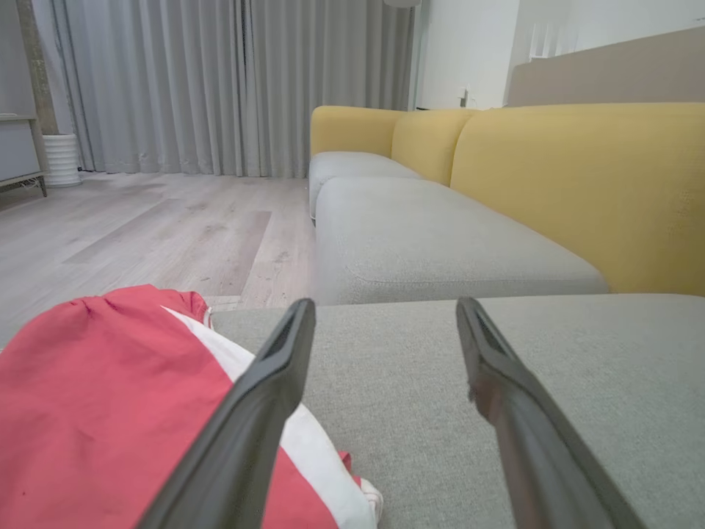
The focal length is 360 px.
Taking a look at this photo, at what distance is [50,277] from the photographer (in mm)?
1331

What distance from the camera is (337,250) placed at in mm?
757

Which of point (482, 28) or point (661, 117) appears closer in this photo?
point (661, 117)

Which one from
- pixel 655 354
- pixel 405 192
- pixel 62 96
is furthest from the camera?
pixel 62 96

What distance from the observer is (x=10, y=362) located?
19.3cm

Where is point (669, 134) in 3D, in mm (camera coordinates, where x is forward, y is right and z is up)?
(623, 596, 248)

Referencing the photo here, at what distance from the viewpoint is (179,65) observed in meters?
3.174

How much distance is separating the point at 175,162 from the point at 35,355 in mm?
3672

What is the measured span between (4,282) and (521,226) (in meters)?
1.692

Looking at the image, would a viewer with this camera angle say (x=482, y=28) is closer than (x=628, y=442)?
No

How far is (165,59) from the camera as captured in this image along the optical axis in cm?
314.9

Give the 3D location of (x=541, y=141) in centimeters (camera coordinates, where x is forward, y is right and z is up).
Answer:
(98.4, 53.4, 34.9)

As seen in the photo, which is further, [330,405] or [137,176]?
[137,176]

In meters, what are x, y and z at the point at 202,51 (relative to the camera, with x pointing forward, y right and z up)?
(3.151, -1.252, 1.782)

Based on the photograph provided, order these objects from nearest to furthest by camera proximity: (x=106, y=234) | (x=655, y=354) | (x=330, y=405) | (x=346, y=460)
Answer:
(x=346, y=460), (x=330, y=405), (x=655, y=354), (x=106, y=234)

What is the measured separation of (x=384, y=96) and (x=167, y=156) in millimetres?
2057

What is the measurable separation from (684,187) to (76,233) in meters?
2.253

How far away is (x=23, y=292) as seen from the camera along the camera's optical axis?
1.223 m

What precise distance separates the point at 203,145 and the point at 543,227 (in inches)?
127.44

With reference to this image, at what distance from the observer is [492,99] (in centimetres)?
185.0

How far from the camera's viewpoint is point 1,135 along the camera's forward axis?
2033mm

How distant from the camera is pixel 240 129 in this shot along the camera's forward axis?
11.178 ft

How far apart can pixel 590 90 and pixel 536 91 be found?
0.334m
